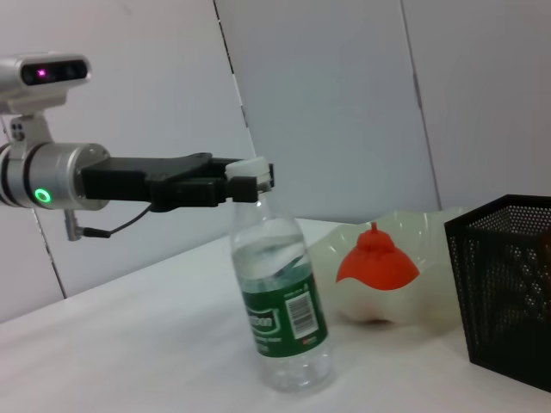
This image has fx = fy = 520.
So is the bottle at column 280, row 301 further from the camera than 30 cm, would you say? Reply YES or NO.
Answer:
YES.
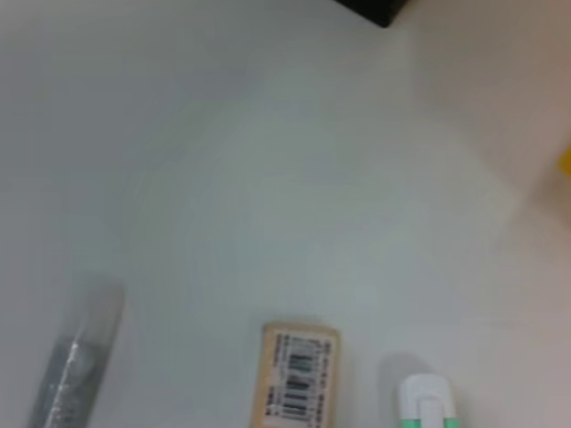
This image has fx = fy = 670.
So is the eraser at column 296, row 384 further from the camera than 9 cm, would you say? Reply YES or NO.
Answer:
YES.
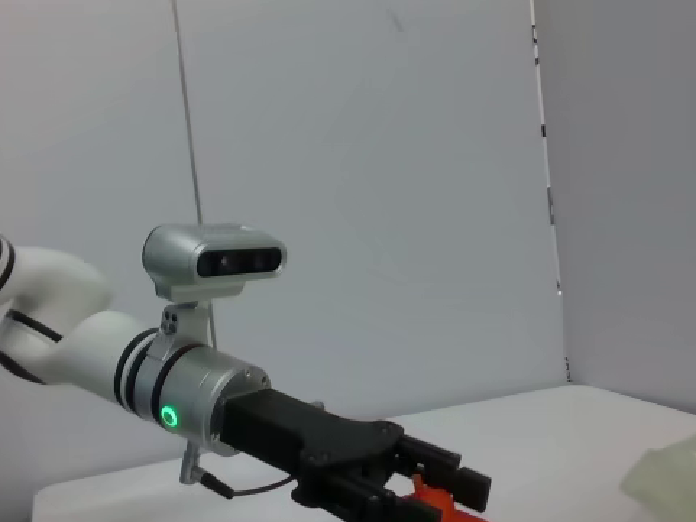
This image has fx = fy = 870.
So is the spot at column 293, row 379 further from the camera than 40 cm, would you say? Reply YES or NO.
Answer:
YES.
